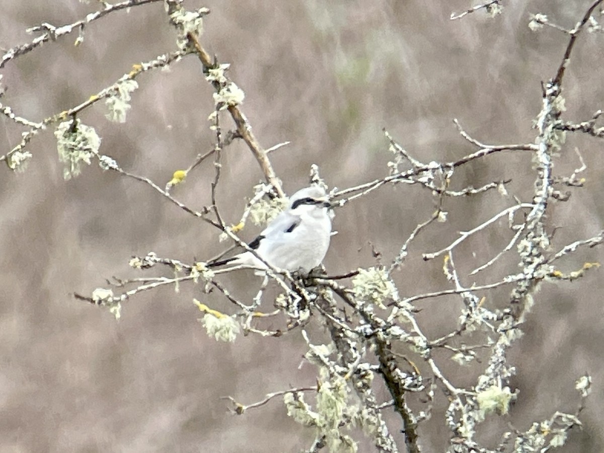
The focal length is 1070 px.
Grasp planning: width of the pale green lichen at 75,146? Round it. Write numbers in words. Eight centimetres.
The length of the northern shrike at 292,235 is what? Round it. Write numbers in words. Twenty-four centimetres.
Work out whether the northern shrike at 292,235 or the pale green lichen at 75,146 is the more distant one. The northern shrike.
